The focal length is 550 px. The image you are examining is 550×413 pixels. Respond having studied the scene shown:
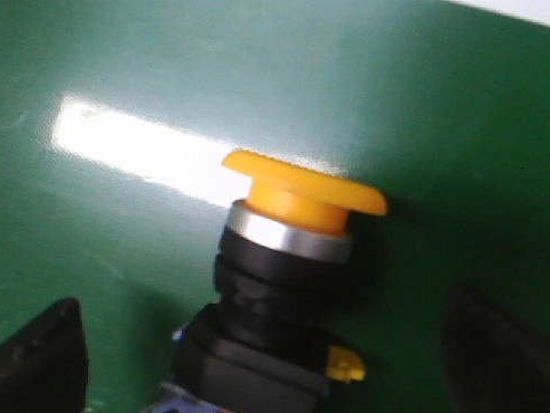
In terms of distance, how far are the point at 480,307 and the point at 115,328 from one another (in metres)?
0.098

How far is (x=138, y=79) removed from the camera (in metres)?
0.154

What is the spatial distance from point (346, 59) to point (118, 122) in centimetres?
6.6

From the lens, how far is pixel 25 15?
15.8 cm

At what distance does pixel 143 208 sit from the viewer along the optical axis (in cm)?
15.4

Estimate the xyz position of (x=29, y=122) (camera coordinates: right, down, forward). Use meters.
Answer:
(-0.071, -0.024, 0.157)

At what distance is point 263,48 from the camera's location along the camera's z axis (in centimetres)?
15.0

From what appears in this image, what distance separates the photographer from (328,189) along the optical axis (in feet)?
0.385

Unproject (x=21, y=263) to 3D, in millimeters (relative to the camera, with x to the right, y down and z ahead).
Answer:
(-73, 16, 157)

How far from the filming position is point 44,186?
0.157 m

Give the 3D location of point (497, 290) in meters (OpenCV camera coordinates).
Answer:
(0.056, 0.021, 0.143)

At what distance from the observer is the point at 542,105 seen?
0.467ft

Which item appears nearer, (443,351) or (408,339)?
(443,351)

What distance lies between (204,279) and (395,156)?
6.1cm

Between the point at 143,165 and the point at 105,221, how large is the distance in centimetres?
1.9

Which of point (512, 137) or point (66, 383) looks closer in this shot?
point (66, 383)

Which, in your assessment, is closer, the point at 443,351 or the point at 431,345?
the point at 443,351

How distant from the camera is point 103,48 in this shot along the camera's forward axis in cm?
15.5

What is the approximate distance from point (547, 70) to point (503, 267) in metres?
0.051

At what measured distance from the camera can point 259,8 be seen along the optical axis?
150 millimetres

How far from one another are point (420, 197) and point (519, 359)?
0.062 m
